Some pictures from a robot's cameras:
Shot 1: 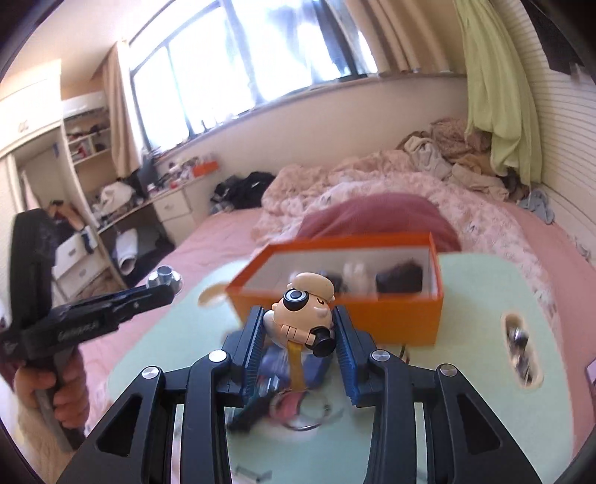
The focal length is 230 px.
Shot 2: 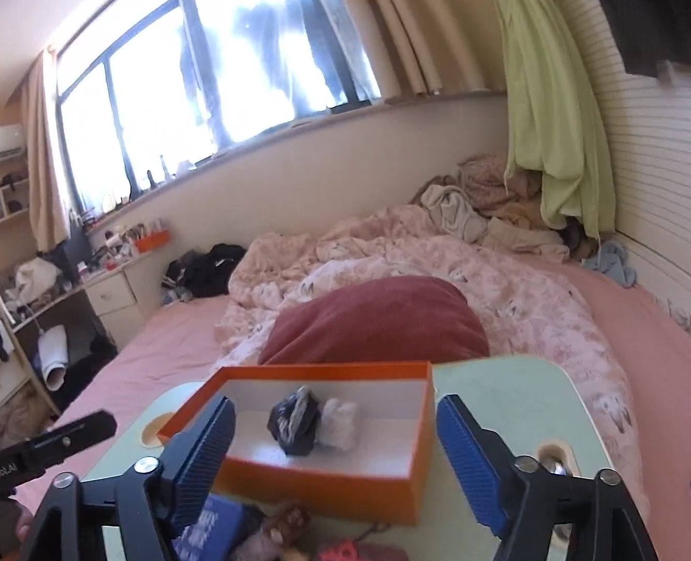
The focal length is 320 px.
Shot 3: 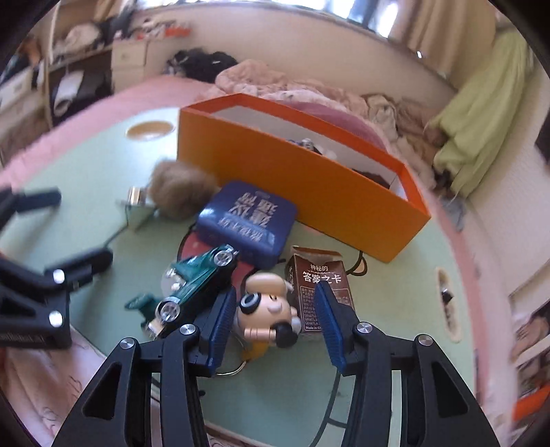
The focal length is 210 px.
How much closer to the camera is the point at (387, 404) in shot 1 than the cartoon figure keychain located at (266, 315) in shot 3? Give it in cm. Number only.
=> 5.0
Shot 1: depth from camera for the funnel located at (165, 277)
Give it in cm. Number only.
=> 16.5
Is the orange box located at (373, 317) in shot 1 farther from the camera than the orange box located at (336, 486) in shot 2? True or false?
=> true
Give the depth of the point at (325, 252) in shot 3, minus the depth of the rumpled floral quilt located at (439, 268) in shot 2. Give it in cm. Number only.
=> -66.3
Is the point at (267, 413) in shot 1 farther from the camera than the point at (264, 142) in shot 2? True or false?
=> false
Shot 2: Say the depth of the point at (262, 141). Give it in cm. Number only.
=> 132.0
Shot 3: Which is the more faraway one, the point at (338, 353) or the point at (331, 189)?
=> point at (331, 189)
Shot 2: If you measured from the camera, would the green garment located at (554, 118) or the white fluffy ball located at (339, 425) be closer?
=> white fluffy ball
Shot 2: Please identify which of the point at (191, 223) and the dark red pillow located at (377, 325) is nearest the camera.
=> dark red pillow located at (377, 325)
